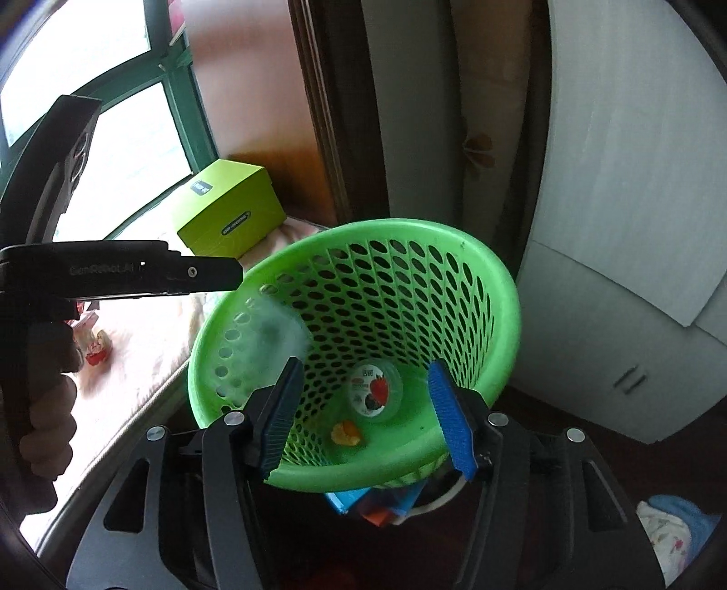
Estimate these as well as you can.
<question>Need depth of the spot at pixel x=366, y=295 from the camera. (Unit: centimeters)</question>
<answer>34.8 cm</answer>
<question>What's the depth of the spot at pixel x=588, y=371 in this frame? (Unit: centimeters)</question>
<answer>45.7 cm</answer>
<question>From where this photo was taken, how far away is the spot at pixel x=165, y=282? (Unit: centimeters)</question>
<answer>8.6 cm</answer>
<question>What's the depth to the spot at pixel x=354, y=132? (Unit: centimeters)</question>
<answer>27.9 cm</answer>
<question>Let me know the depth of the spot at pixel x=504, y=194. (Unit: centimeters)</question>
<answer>49.1 cm</answer>
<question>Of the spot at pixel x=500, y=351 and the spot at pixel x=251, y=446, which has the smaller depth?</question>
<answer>The spot at pixel x=251, y=446</answer>
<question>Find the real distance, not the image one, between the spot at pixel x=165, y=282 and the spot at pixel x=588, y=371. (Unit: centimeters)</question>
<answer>70.2 cm</answer>
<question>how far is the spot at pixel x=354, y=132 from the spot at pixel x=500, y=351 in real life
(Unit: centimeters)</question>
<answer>26.9 cm</answer>
